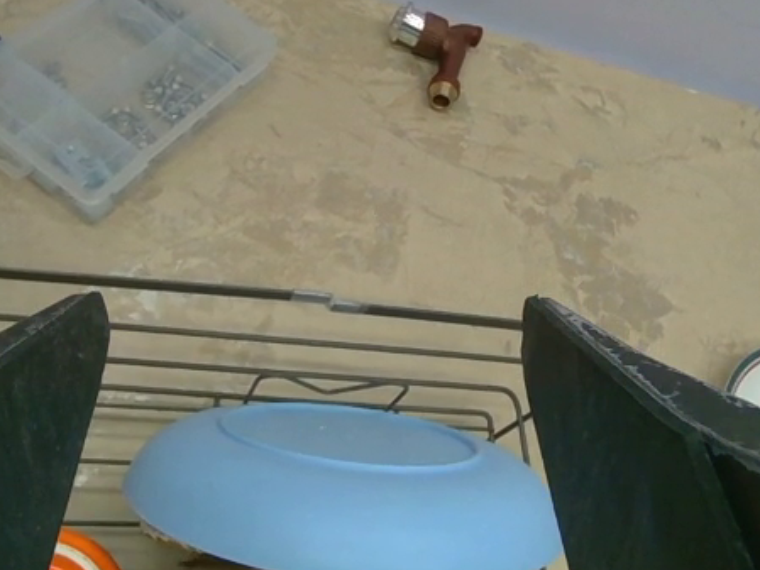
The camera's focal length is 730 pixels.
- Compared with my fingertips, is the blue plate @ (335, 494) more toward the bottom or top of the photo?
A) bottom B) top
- A)
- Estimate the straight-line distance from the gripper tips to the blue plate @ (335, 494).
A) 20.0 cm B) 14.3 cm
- B)
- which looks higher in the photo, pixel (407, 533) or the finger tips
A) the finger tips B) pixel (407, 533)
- A)
